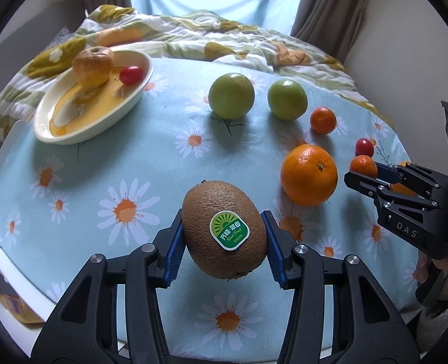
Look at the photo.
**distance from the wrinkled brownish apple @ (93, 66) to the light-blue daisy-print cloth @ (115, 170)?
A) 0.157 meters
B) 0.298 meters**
A

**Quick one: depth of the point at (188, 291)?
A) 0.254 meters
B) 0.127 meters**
B

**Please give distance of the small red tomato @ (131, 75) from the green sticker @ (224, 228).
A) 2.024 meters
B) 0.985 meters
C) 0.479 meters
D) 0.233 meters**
D

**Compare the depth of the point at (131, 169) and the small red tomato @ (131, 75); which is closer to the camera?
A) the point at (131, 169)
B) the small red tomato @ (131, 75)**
A

